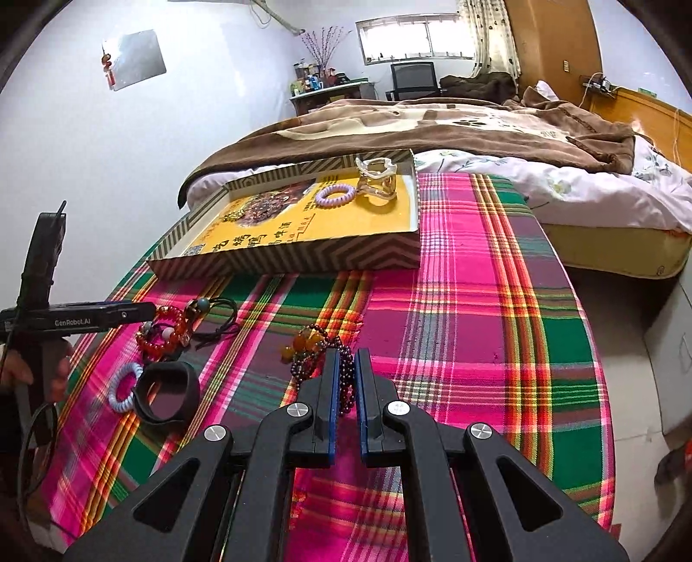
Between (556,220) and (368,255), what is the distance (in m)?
0.537

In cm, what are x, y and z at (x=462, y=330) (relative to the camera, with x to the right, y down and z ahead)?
(7.5, 2.6, 15.7)

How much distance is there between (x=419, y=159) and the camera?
0.553 m

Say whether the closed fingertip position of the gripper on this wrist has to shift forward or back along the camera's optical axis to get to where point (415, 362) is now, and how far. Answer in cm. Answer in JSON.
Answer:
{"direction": "forward", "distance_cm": 2.0}

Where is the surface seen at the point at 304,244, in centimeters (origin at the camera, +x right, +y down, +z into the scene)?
(-3.1, -3.6, 20.6)

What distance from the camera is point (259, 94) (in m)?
1.720

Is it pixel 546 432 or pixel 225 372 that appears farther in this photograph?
pixel 225 372

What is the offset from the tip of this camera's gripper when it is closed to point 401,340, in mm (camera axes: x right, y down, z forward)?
(35, -5, 34)

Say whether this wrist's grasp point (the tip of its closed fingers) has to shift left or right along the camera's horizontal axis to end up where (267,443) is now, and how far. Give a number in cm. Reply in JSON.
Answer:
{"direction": "left", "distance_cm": 2.1}

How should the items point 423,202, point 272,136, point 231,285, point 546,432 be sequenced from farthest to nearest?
point 272,136 > point 423,202 > point 231,285 > point 546,432

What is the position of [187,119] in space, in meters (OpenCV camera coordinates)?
(-0.995, -1.083, 1.215)

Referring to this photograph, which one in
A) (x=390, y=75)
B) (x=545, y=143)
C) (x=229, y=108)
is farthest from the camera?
(x=390, y=75)

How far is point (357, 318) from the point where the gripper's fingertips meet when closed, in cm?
5.7

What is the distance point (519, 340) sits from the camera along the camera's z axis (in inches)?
5.50

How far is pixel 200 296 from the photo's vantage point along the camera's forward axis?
0.805ft

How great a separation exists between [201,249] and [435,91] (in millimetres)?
2641

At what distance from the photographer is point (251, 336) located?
0.629 feet

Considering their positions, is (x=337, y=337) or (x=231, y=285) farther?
(x=231, y=285)

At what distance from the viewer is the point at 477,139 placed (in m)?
0.632

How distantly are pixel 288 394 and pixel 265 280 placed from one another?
120 mm

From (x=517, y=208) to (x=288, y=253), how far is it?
249 mm

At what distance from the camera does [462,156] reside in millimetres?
502

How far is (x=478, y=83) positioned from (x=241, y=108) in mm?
1982

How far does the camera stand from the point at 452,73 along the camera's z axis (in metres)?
1.742

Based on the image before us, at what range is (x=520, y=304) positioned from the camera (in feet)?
0.520

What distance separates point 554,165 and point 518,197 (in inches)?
17.49

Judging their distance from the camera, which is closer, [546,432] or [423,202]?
[546,432]
